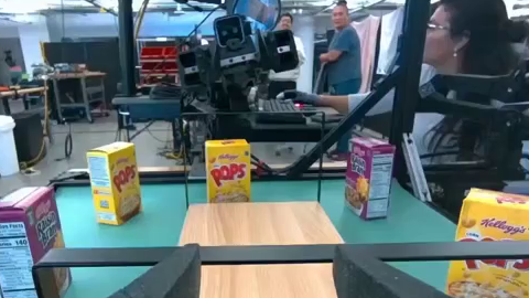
The pink box at x=370, y=160 has a depth from the camera of 546mm.
The yellow cereal box at x=111, y=158 has a depth from the camera of 559mm.
The object referred to as the pink box at x=370, y=160 is roughly 129mm long.
Width-wise, the yellow cereal box at x=111, y=158 comes in at 79mm.
From one end to the other, the yellow cereal box at x=111, y=158 is roughly 131mm.
A gripper closing on the pink box at x=370, y=160 needs an opening of about 77mm.
